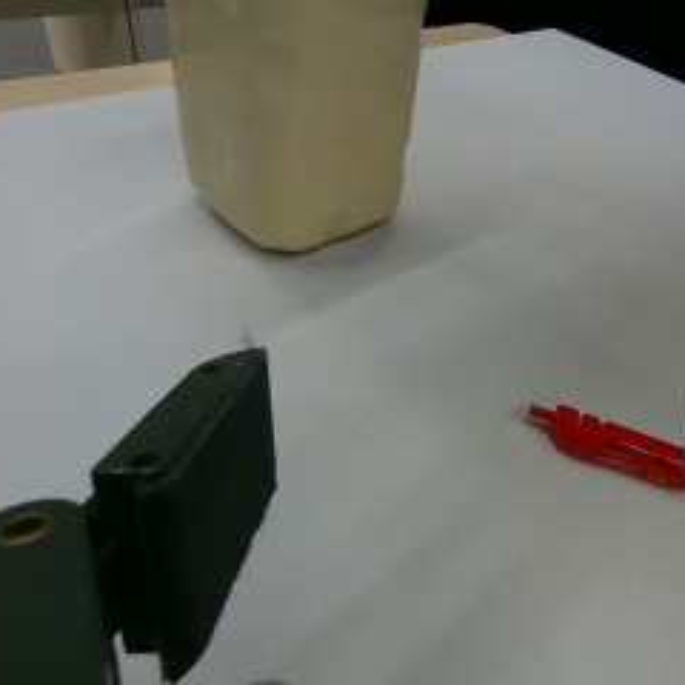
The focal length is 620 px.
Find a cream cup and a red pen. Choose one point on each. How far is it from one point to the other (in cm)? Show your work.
Cream cup: at (298, 115), depth ~ 22.9 cm
Red pen: at (606, 438), depth ~ 21.7 cm
Gap across the image ~ 16.1 cm
Depth gap = 22.9 - 21.7 = 1.2 cm
Total distance = sqrt(gap across the image**2 + depth gap**2) = sqrt(16.1**2 + 1.2**2) = 16.1 cm
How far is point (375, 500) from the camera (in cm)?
19.5
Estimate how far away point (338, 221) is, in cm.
27.6
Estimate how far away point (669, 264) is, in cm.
32.7
